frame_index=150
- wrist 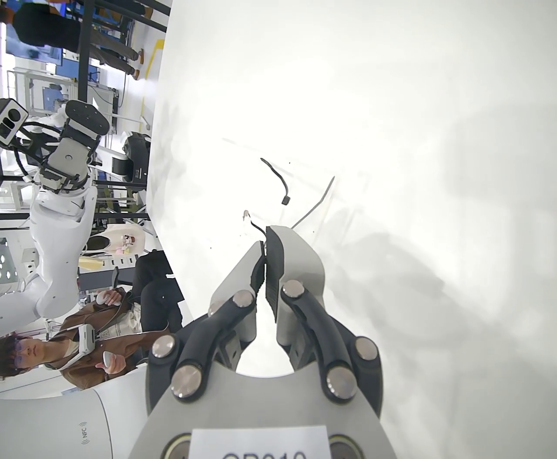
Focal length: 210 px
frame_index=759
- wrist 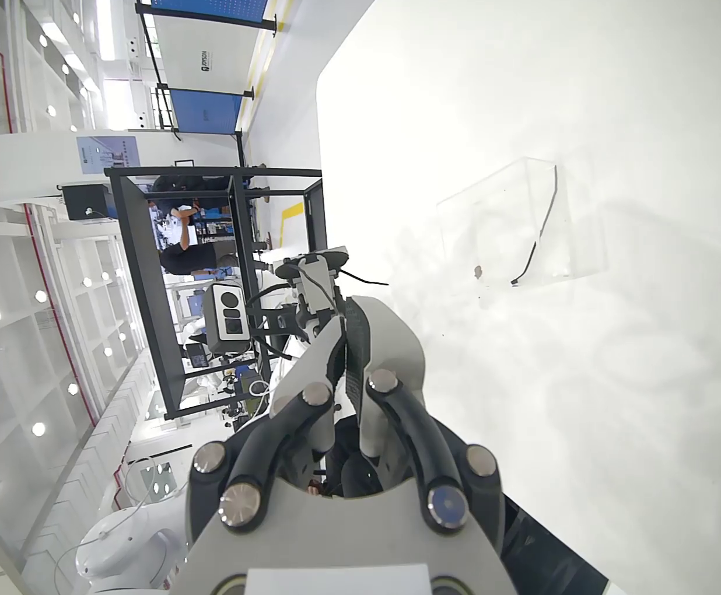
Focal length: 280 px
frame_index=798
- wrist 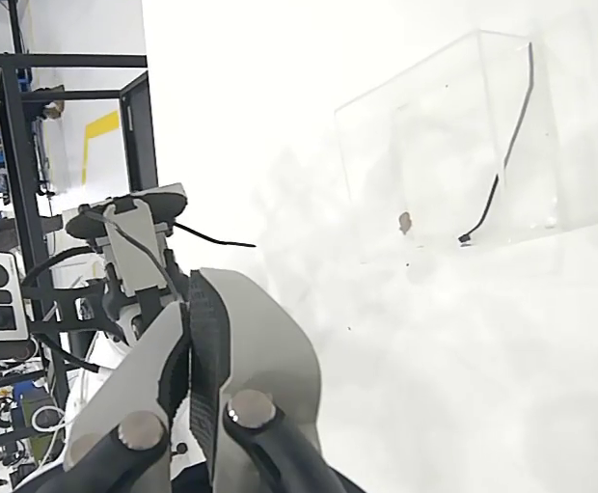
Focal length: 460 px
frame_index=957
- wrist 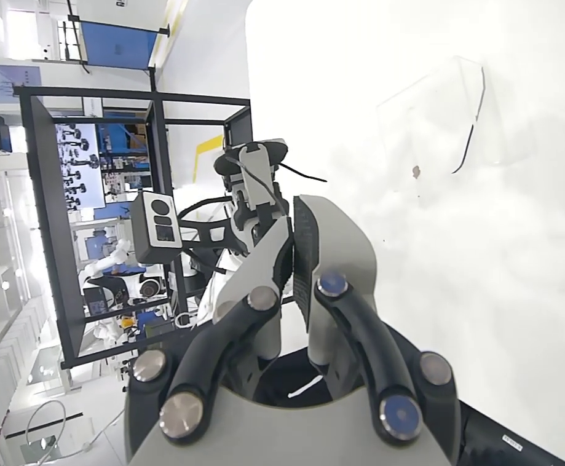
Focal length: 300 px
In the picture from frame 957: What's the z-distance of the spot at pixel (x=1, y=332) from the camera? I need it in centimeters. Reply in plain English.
By my estimate, the spot at pixel (x=1, y=332) is 425.1 cm from the camera.

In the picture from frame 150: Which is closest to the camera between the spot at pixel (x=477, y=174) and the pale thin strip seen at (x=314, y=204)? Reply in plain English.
Out of the spot at pixel (x=477, y=174) and the pale thin strip seen at (x=314, y=204), closest to the camera is the spot at pixel (x=477, y=174).

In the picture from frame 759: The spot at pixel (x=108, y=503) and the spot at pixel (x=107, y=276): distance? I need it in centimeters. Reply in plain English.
A string stretched from the spot at pixel (x=108, y=503) to the spot at pixel (x=107, y=276) would measure 325.1 cm.

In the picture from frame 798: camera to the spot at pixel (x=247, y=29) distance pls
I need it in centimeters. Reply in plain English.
The spot at pixel (x=247, y=29) lies at roughly 42.0 cm from the camera.

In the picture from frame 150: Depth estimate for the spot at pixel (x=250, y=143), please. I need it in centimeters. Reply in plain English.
In camera coordinates, the spot at pixel (x=250, y=143) has a depth of 21.7 cm.

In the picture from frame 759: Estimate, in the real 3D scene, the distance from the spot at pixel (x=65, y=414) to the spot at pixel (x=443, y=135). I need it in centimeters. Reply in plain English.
The distance from the spot at pixel (x=65, y=414) to the spot at pixel (x=443, y=135) is 509.9 cm.

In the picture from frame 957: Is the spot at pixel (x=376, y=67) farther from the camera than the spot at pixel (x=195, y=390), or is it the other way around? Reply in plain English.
Comparing how far the spot at pixel (x=376, y=67) and the spot at pixel (x=195, y=390) are from the camera, the farther is the spot at pixel (x=376, y=67).

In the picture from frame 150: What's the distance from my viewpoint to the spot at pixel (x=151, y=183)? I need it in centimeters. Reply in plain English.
The distance from the camera to the spot at pixel (x=151, y=183) is 50.7 cm.

